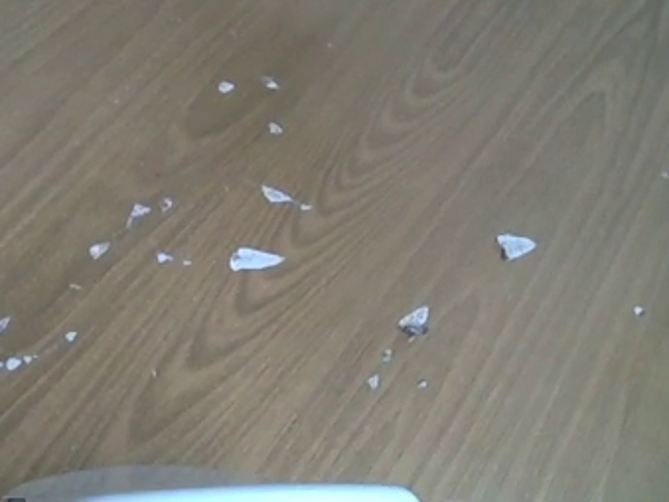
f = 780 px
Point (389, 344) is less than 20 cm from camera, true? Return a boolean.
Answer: False
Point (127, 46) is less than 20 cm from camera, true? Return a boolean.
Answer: False
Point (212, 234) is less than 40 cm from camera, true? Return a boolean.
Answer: True
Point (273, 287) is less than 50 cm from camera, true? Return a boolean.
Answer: True
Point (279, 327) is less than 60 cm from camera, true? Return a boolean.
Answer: True
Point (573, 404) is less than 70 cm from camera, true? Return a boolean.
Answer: True
